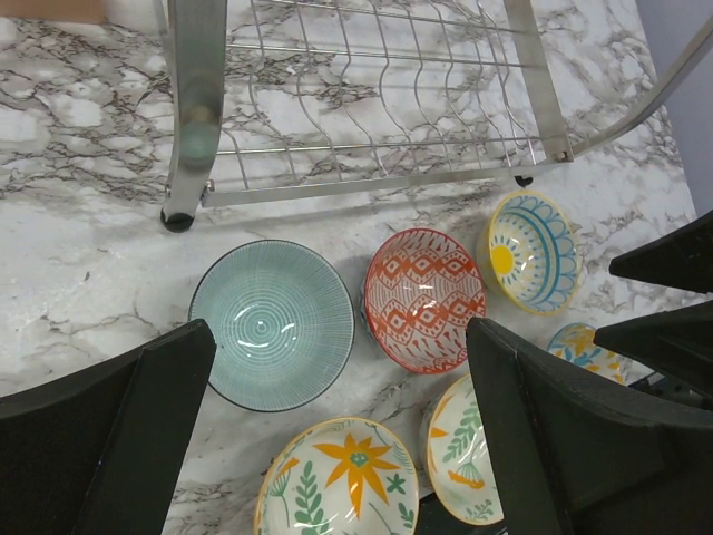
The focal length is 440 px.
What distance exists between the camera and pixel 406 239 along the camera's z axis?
0.360 m

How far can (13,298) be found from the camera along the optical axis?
273mm

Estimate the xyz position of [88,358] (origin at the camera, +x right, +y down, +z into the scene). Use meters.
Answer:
(-0.180, 0.056, 0.286)

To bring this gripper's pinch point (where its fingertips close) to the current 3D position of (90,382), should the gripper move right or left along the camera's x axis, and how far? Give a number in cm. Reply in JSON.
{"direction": "left", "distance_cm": 4.9}

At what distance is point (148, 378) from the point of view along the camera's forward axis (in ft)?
0.348

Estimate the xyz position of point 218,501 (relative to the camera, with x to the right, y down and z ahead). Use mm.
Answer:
(-101, 162, 309)

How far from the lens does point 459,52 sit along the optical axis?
49.7cm

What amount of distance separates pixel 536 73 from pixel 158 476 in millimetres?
548

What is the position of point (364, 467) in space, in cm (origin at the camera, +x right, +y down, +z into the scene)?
(0.3, 15.4, 34.4)

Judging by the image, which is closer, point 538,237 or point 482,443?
point 482,443

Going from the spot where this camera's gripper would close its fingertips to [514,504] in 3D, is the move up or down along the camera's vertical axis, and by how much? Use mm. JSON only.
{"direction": "down", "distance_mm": 38}

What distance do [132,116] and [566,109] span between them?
1.714ft

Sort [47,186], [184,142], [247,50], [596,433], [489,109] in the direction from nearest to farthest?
[596,433], [184,142], [47,186], [247,50], [489,109]

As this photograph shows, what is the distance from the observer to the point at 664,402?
7.8 cm

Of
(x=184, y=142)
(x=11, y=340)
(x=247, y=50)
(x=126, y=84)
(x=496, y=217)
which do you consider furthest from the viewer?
(x=496, y=217)

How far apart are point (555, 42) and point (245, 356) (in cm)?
58.1

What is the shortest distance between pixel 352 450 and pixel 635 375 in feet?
1.358

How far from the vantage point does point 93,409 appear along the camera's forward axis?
8.4cm

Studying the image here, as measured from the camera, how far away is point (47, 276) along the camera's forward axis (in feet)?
0.930

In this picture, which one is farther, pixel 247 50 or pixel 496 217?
pixel 496 217

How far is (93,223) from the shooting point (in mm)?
300

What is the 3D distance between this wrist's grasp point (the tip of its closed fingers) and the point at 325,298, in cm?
17.5

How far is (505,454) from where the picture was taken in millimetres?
113

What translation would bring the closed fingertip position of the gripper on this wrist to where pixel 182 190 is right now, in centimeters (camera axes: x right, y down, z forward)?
(-9.9, -6.8, 10.9)

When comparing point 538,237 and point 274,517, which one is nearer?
point 274,517

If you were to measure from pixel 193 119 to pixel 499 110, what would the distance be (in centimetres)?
41.8

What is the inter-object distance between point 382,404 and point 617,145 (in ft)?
1.693
